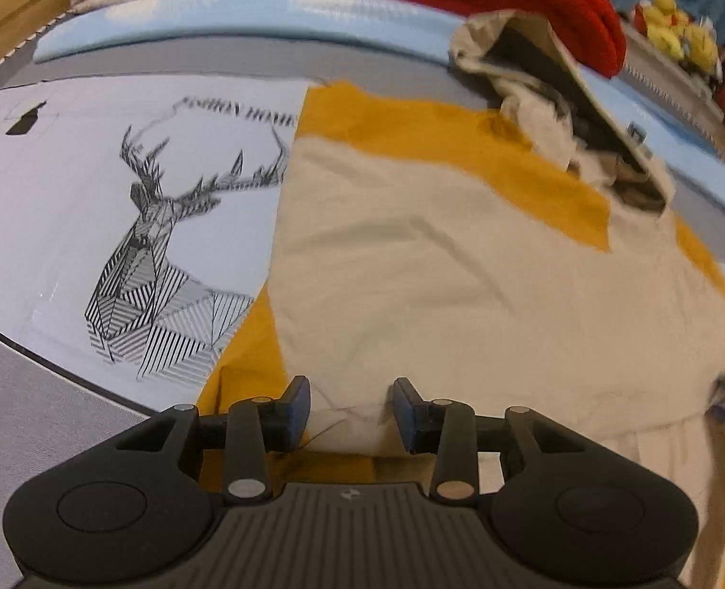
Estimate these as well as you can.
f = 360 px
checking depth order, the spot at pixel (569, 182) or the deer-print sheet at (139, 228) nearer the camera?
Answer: the deer-print sheet at (139, 228)
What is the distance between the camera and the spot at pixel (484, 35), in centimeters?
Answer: ~36.1 centimeters
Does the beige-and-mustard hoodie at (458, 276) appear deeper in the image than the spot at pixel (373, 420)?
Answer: yes
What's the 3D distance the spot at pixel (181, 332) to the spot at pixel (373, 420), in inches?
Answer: ~4.8 inches
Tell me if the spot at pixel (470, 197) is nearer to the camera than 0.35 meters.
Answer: yes
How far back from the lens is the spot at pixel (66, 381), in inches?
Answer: ~6.2 inches
